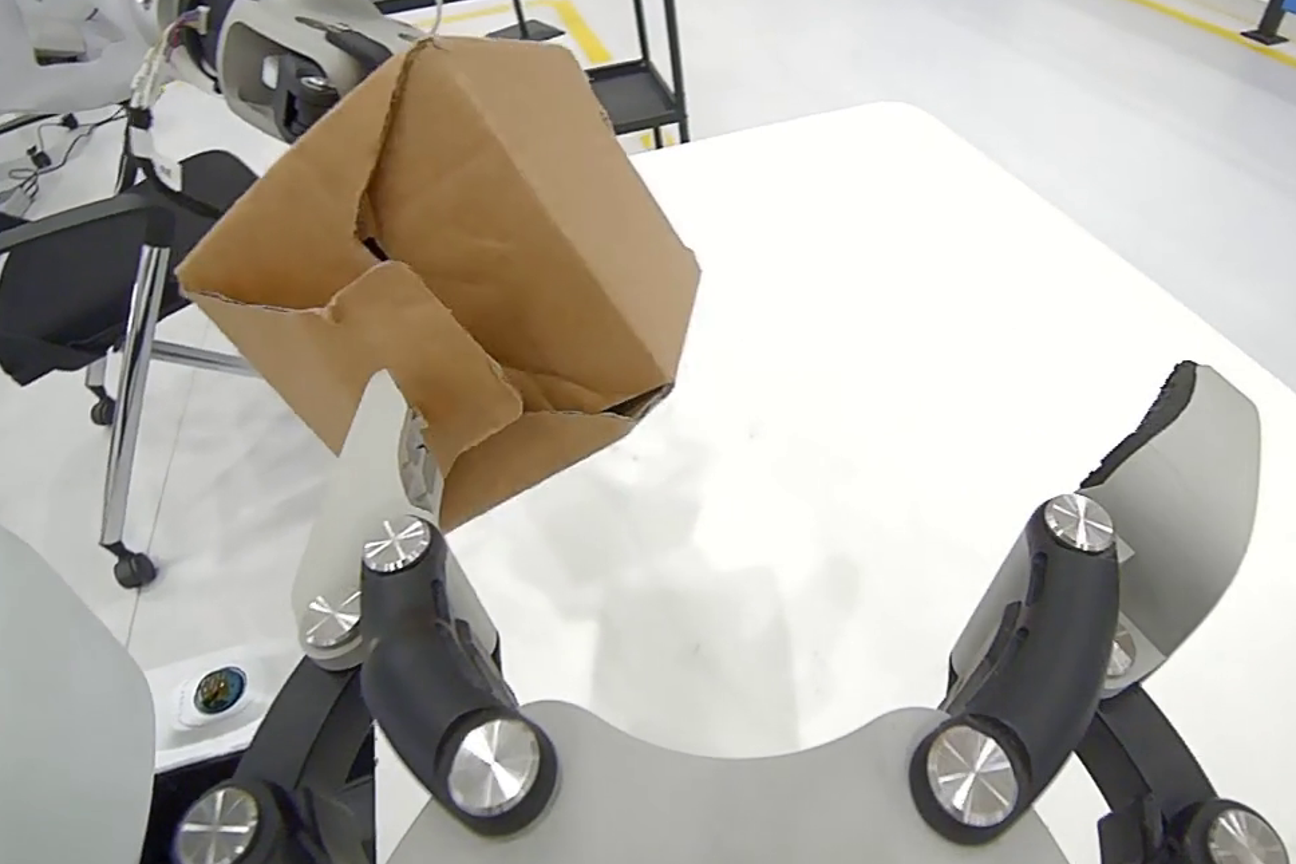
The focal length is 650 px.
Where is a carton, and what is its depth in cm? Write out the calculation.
Location: (461, 233)
Endpoints: (325, 116), (619, 437)
Size in pixels = √((619 − 325)² + (437 − 116)²) = 435 px
True size ≈ 9.2 cm
Distance from the camera = focal length × true size ÷ size in pixels = 650 × 9.2 ÷ 435 = 13.7 cm
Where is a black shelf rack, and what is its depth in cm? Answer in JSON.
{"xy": [645, 101], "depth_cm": 153.9}
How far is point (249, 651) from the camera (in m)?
0.68
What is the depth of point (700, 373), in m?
0.47
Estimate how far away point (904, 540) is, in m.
0.37
